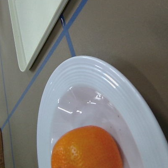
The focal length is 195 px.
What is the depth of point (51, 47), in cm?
33.1
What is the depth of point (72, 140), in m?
0.177
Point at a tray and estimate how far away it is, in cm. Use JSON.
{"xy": [39, 5], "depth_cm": 37.1}
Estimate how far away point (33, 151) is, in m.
0.402
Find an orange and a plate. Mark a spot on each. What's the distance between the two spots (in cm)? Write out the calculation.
Orange: at (87, 148), depth ≈ 16.9 cm
Plate: at (86, 66), depth ≈ 18.8 cm
Difference in the image plane ≈ 7.2 cm
Depth difference = 18.8 − 16.9 = 1.9 cm
Straight-line distance = √(difference in the image plane² + depth difference²) = √(7.2² + 1.9²) = 7.4 cm
